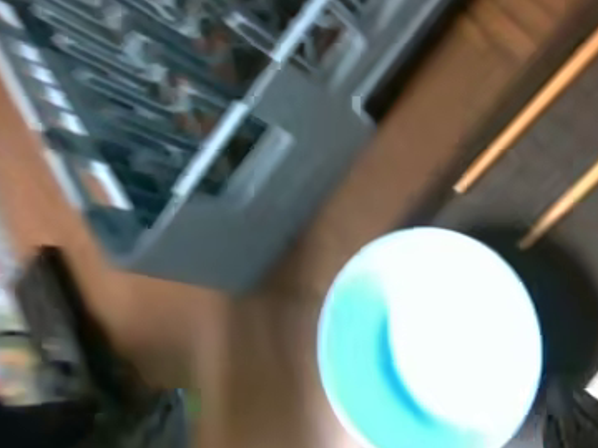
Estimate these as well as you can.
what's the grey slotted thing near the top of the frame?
Looks like a dish rack
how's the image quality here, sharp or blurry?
It's blurry, with soft edges across most of the frame.
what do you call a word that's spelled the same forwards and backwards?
It's called a palindrome.
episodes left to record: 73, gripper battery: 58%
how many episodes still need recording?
There are 73 episodes left to record.
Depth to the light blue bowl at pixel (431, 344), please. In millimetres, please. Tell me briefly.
The range from the camera to the light blue bowl at pixel (431, 344) is 305 mm.
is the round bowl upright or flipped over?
It's upright, with its open side facing up.
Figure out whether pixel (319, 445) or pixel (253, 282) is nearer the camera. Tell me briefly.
Comparing pixel (253, 282) with pixel (319, 445), the nearer to the camera is pixel (319, 445).
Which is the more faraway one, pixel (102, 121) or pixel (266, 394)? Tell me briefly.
Between pixel (102, 121) and pixel (266, 394), the greater distance from the camera belongs to pixel (102, 121).
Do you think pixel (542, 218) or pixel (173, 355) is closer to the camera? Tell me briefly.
Pixel (542, 218) and pixel (173, 355) differ in depth, and the closer of them is pixel (542, 218).
